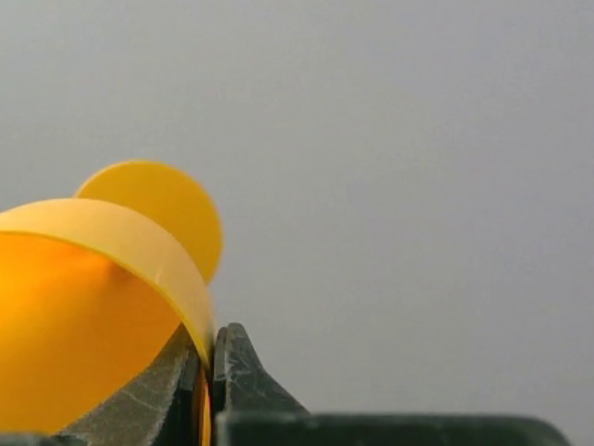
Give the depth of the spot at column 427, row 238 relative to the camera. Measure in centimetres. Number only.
53
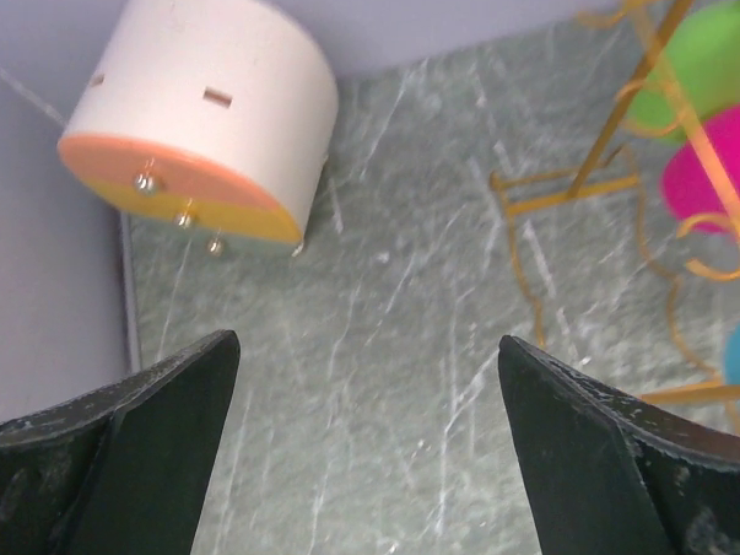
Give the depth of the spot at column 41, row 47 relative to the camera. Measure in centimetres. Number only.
52
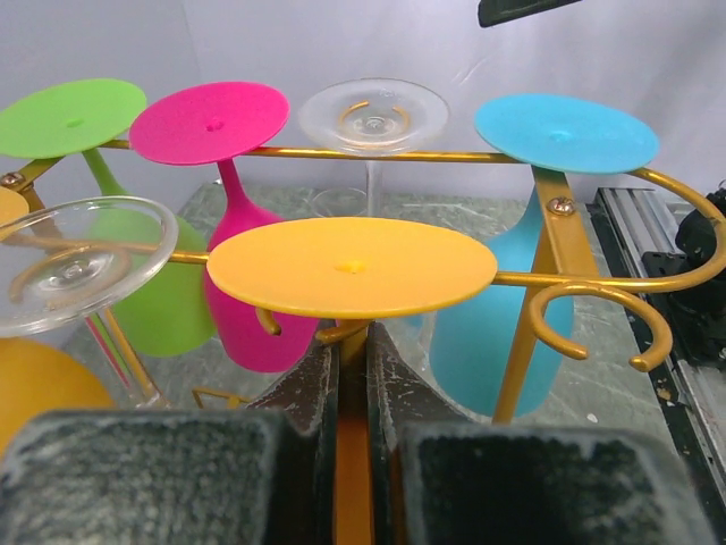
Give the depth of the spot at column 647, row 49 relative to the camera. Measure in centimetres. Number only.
64
